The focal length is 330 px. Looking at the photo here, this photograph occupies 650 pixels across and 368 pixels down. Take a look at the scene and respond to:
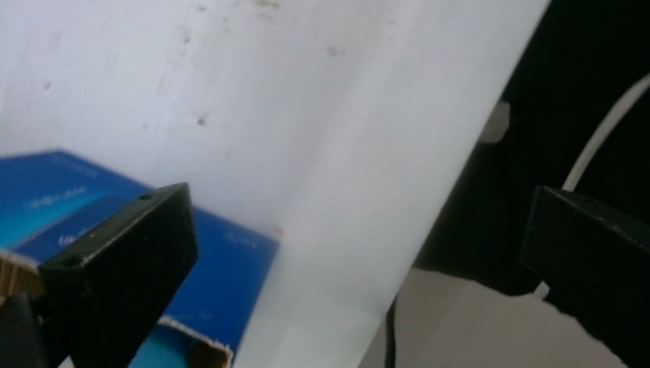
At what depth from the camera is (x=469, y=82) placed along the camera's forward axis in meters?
0.31

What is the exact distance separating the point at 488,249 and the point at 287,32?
377mm

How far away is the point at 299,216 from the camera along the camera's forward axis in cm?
34.7

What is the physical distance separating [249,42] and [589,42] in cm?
39.2

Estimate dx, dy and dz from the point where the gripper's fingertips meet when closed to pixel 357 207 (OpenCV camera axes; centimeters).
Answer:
(2.4, 1.7, 22.9)

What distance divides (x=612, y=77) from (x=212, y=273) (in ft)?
1.56

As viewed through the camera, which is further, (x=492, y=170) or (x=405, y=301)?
(x=405, y=301)

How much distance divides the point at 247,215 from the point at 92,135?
17.5cm

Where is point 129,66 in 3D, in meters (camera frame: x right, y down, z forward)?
(-0.189, -0.113, 0.318)

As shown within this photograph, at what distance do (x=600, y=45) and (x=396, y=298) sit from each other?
1.232 feet

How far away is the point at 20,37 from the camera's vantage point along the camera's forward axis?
1.034ft

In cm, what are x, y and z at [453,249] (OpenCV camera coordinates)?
(18.0, 9.2, 47.0)

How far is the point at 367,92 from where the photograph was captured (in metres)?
0.32

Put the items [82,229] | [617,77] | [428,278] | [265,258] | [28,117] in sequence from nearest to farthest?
[82,229], [265,258], [28,117], [617,77], [428,278]

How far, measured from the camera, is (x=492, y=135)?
1.613 feet

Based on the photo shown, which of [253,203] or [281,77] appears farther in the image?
[253,203]

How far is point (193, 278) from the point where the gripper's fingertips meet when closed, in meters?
0.17

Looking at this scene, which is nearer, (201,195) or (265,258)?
(265,258)

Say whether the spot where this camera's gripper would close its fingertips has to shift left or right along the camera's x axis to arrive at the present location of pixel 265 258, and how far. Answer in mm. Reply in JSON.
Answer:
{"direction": "left", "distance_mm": 65}

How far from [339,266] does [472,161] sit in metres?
0.26

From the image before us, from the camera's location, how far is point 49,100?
328 millimetres

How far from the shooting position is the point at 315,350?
1.264 feet

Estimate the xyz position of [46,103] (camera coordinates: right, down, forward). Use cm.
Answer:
(-27.8, -8.1, 32.9)

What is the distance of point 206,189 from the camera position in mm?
344

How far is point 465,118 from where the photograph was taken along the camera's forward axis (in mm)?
319

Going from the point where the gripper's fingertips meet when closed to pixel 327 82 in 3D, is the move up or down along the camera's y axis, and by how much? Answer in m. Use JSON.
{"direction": "up", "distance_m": 0.104}

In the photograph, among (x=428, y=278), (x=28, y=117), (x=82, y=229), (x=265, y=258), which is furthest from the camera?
(x=428, y=278)
